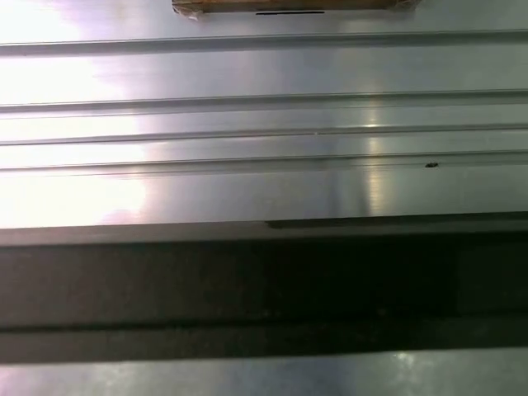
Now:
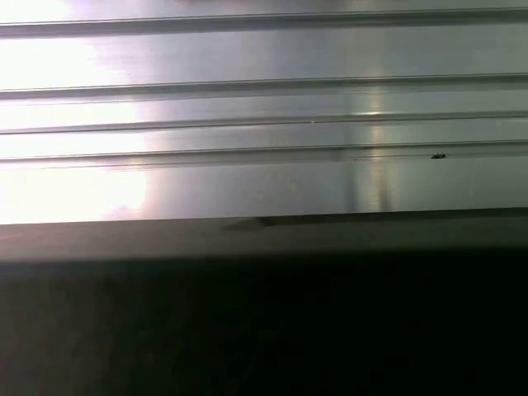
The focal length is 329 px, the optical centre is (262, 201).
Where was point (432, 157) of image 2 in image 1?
[426, 165]
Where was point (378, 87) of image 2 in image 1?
[376, 102]
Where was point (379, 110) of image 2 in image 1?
[377, 123]
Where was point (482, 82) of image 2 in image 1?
[471, 97]
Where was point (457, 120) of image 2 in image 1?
[449, 131]
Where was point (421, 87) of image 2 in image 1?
[416, 102]
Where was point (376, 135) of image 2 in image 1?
[374, 145]
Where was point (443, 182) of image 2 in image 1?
[436, 189]
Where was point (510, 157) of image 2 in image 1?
[497, 166]
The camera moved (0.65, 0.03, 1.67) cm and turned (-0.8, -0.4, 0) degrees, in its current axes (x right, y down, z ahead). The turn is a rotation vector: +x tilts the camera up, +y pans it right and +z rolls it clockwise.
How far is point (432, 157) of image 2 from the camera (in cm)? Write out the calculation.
In image 1: (426, 165)
Lens distortion: small
With the camera's turn undone = (426, 165) rotated by (0.8, 0.4, 0) degrees = (429, 160)
Parallax in x = 429 - 432 = -3 px, too small to triangulate
Depth by eye: about 20.8 cm
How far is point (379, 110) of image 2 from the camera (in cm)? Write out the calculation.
In image 1: (377, 123)
Lens distortion: small
With the camera's turn undone = (377, 123) rotated by (0.8, 0.4, 0) degrees = (380, 118)
Parallax in y = 118 - 110 = 8 px, too small to triangulate
Depth by eye: about 20.4 cm
